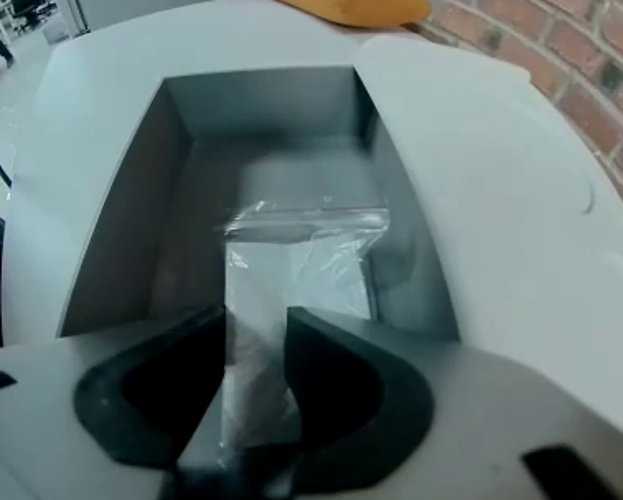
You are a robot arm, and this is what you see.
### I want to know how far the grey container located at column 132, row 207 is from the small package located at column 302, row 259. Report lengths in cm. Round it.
about 9 centimetres

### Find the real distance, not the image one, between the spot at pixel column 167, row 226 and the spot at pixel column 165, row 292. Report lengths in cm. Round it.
about 4 centimetres

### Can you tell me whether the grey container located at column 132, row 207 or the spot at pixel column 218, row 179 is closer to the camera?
the grey container located at column 132, row 207

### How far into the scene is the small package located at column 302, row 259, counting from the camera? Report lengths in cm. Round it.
about 13 centimetres

